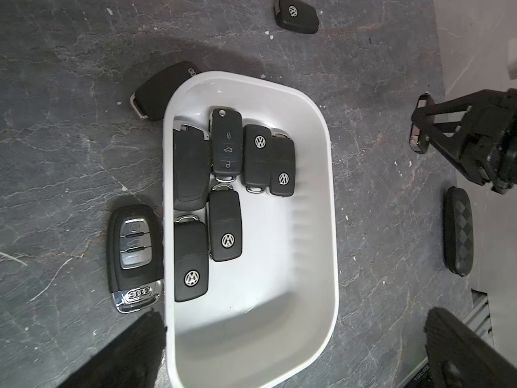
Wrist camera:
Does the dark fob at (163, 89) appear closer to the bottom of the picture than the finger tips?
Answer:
No.
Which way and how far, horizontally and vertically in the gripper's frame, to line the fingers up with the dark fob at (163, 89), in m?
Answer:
The gripper should go 0.115 m left and 0.042 m up.
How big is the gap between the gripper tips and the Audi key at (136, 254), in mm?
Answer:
About 180 mm.
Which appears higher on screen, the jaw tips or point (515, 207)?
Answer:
Point (515, 207) is higher in the picture.
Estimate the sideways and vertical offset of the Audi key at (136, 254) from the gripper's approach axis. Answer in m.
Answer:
Go 0.129 m left and 0.066 m down.
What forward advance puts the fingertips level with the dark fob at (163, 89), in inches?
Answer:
That'd be 7.2 in.
